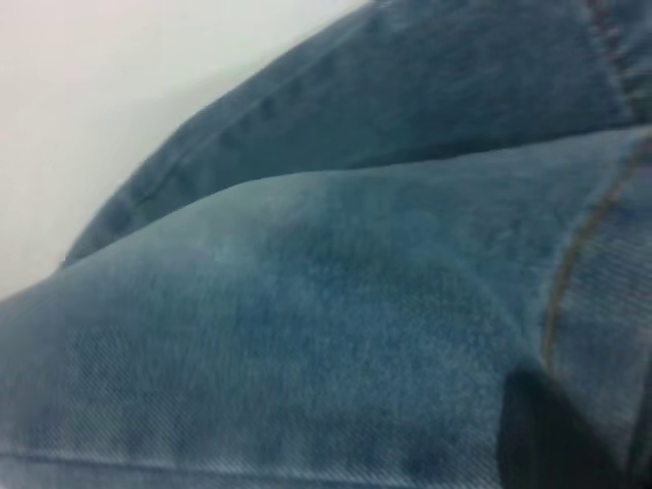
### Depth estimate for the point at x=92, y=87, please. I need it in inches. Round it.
around 16 inches

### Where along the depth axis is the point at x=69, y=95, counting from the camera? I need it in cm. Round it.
around 41 centimetres

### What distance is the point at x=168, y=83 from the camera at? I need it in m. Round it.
around 0.35 metres

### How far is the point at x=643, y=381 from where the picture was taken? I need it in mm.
around 108 millimetres

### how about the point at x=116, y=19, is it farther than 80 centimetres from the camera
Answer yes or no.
no

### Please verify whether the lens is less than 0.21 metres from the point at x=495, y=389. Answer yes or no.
yes

